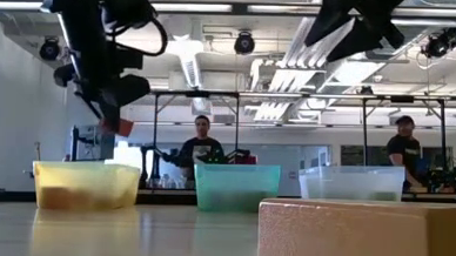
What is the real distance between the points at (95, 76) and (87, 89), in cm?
4.9
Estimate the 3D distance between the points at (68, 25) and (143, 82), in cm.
12.9
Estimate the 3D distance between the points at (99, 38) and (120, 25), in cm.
4.4
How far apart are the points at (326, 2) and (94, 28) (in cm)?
32.5
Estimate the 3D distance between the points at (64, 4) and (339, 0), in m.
0.36
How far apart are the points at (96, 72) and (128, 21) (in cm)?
9.3
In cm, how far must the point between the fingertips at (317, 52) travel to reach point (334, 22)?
7.3
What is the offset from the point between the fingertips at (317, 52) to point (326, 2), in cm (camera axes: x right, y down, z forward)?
-0.2, -5.3, -5.4
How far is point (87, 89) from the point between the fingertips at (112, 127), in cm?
7.6
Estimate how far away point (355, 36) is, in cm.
56.7
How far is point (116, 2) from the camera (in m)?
0.56
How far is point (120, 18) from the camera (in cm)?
57.3
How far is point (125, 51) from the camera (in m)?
0.60
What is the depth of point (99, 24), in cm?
55.4
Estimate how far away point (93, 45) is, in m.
0.56
